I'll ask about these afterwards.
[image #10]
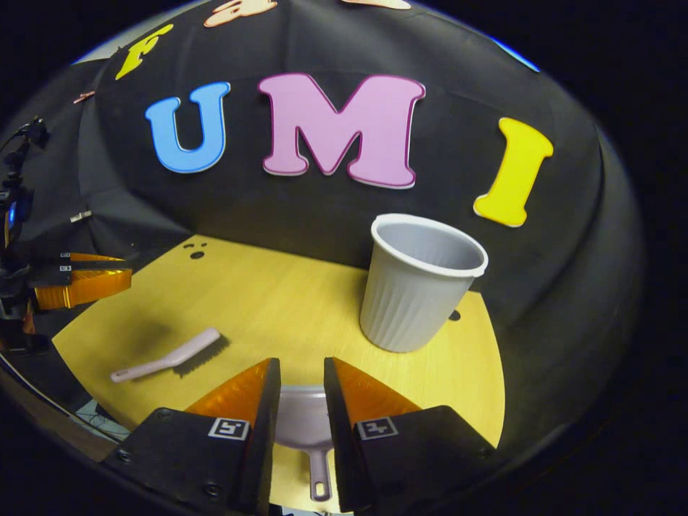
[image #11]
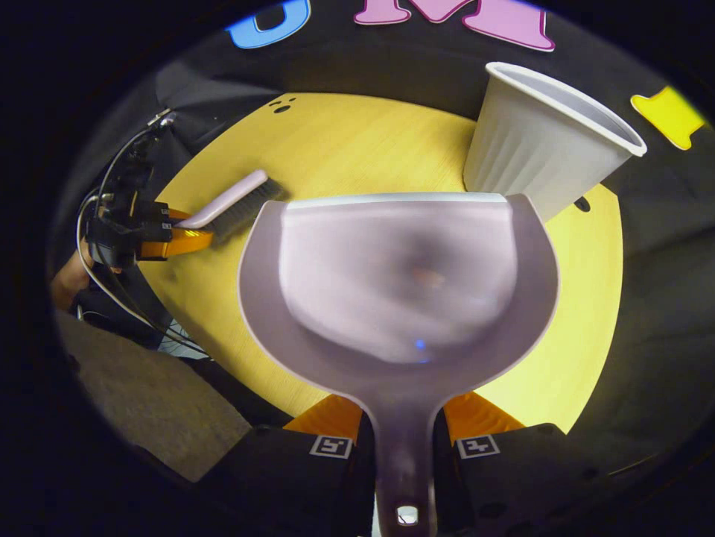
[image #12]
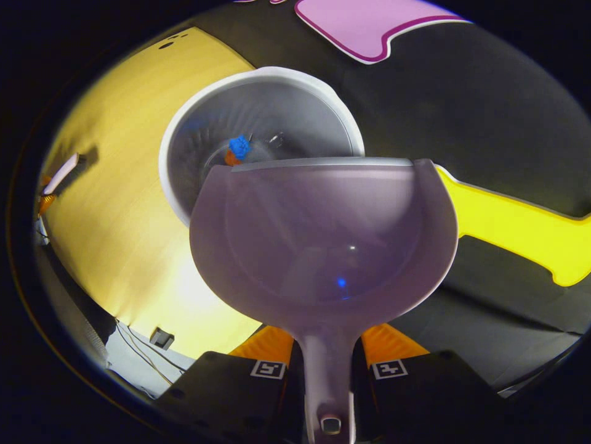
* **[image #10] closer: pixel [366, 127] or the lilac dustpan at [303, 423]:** lilac dustpan at [303, 423]
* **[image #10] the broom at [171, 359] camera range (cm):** 28
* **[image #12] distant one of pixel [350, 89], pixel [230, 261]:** pixel [350, 89]
